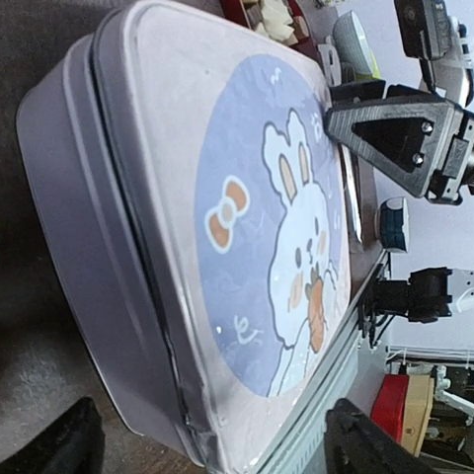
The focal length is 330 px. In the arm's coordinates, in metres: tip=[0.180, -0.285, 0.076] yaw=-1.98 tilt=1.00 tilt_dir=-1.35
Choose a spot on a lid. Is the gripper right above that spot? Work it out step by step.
Lid: at (227, 162)
Where the gripper would land: (185, 409)
Error right in the picture: about 0.003 m
Error up in the picture: about 0.080 m
Picture right, in the arm's axes = (cos(yaw), sin(yaw)) = (cos(-1.98), sin(-1.98)) = (-0.398, -0.917)
Picture up, in the arm's axes = (-sin(yaw), cos(yaw)) = (0.917, -0.398)
Move = error right * picture right + error up * picture up = 0.003 * (-0.398, -0.917) + 0.080 * (0.917, -0.398) = (0.072, -0.035) m
Goal = tip + move = (0.180, -0.285) + (0.072, -0.035) = (0.252, -0.320) m
Length of the move = sqrt(0.072^2 + (-0.035)^2) = 0.080 m
Lined up (within 0.02 m)? 0.080 >= 0.02, so no
